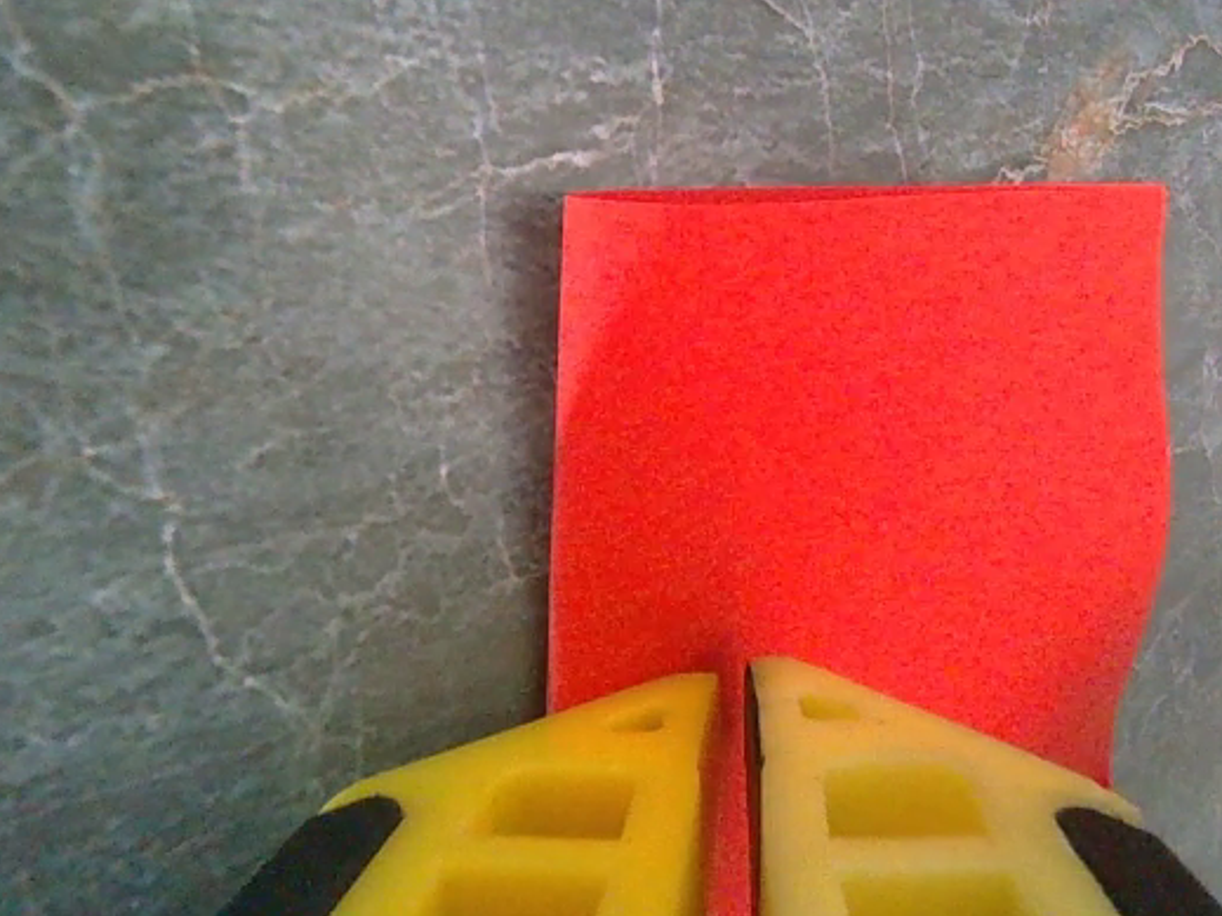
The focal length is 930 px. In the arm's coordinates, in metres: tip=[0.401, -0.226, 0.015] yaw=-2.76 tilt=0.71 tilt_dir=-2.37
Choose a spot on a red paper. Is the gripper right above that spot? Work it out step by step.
Red paper: at (862, 436)
Going straight down, the gripper lands at: (718, 709)
Error right in the image: about 0.019 m
Error up in the image: about 0.025 m
Image right, in the arm's axes = (cos(yaw), sin(yaw)) = (cos(-2.76), sin(-2.76)) = (-0.928, -0.372)
Image up, in the arm's axes = (-sin(yaw), cos(yaw)) = (0.372, -0.928)
Move = error right * image right + error up * image up = 0.019 * (-0.928, -0.372) + 0.025 * (0.372, -0.928) = (-0.008, -0.030) m
Target = tip + move = (0.401, -0.226) + (-0.008, -0.030) = (0.393, -0.256) m
Length of the move = sqrt((-0.008)^2 + (-0.030)^2) = 0.031 m
Lined up (within 0.02 m)? 0.031 >= 0.02, so no
